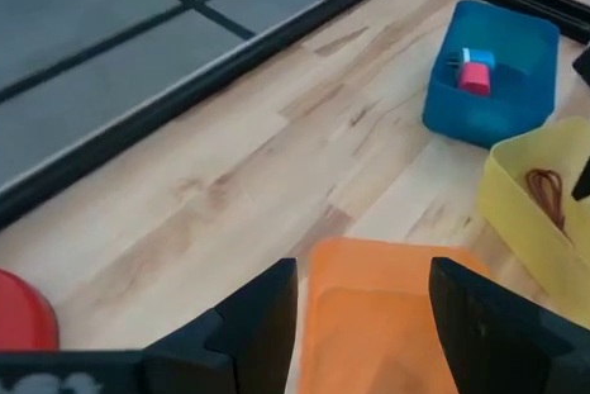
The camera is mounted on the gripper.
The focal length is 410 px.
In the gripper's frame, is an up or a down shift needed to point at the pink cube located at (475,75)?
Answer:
up
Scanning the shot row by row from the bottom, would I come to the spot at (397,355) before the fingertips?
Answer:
yes
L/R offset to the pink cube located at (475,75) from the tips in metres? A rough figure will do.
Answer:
0.16 meters to the right
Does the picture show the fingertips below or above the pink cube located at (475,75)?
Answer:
below
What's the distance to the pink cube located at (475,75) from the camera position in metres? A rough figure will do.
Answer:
0.47 meters
